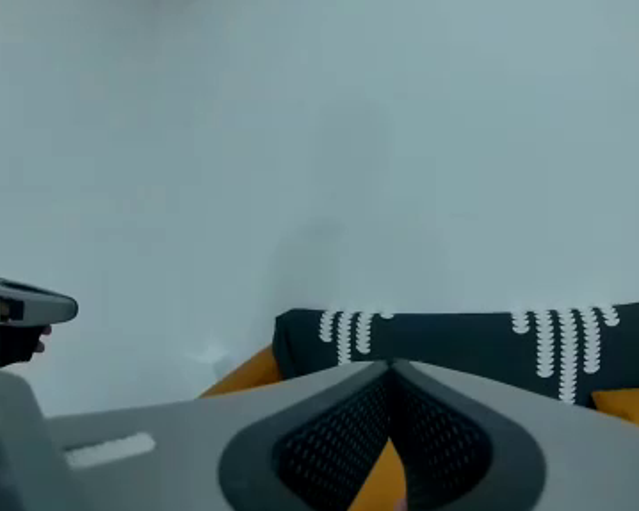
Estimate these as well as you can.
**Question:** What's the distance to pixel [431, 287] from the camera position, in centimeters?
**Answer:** about 72.5cm

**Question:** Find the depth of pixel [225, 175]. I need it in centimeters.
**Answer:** about 104.9cm

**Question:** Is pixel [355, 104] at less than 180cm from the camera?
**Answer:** yes

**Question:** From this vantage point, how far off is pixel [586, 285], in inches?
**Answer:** about 19.4in

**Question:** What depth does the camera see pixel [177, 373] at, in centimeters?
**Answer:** about 142.5cm

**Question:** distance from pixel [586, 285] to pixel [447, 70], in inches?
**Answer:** about 28.3in

